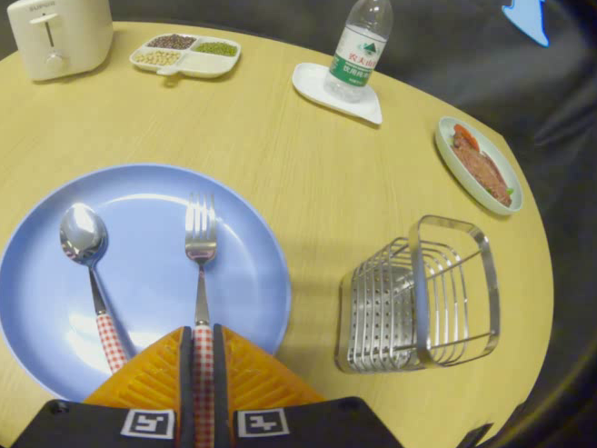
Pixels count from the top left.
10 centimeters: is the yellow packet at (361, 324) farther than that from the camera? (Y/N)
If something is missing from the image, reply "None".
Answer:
None
How much distance separates the camera from the blue plate at (143, 192) (centimeters)? Round it. If something is missing from the image, reply "None".
Answer:
22 centimeters from the camera.
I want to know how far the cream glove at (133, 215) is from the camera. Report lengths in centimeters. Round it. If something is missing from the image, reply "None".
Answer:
None
